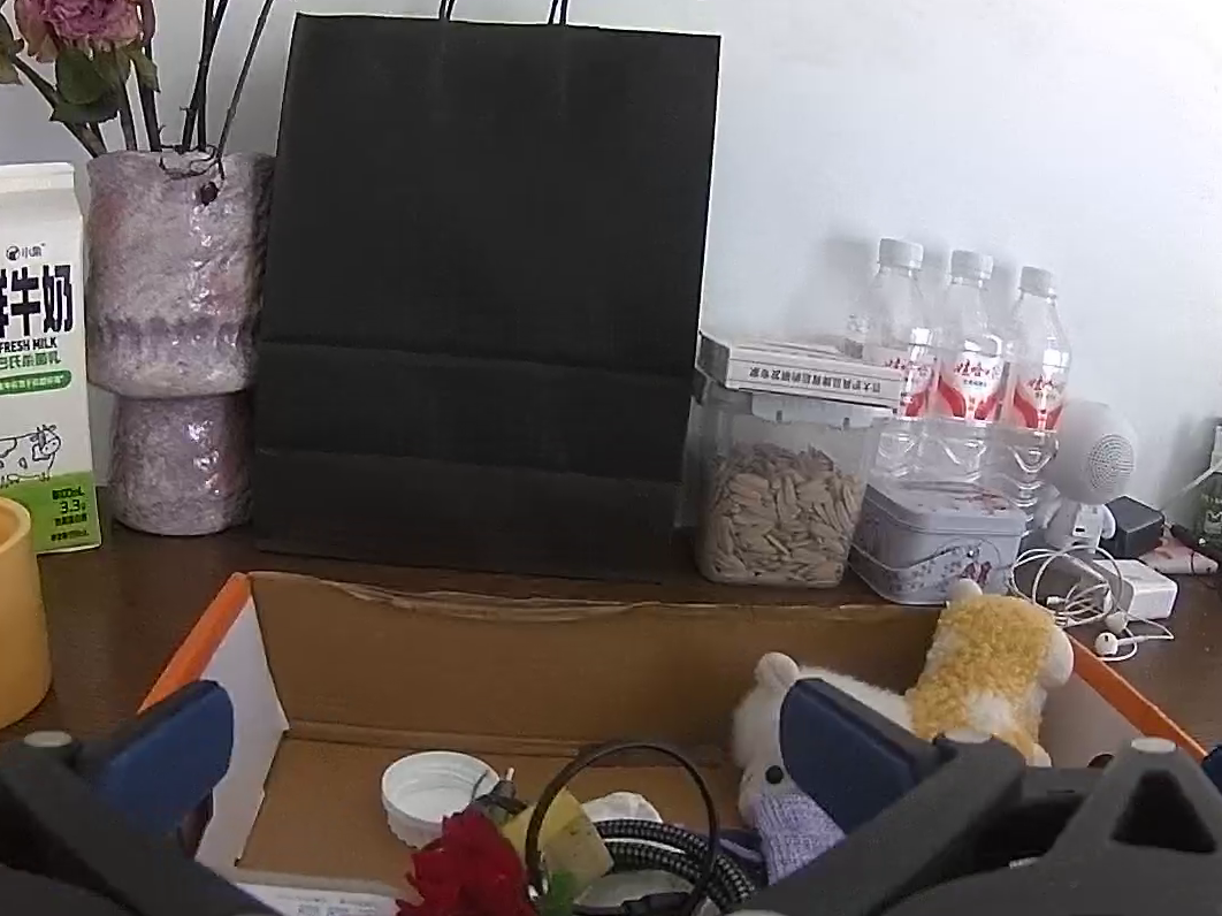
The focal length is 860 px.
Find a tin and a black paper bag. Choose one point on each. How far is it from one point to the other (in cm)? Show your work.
Tin: pixel (940, 536), depth ~ 48.8 cm
Black paper bag: pixel (491, 295), depth ~ 47.9 cm
Gap in the image plane ~ 31.2 cm
Depth gap = 48.8 - 47.9 = 0.9 cm
Straight-line distance = sqrt(gap in the image plane**2 + depth gap**2) = sqrt(31.2**2 + 0.9**2) = 31.2 cm
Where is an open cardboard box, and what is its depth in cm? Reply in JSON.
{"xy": [583, 651], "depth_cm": 31.7}
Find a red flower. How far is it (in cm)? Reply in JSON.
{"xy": [474, 864], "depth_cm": 16.9}
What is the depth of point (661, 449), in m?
0.495
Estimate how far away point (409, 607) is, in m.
0.309
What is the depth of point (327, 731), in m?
0.321
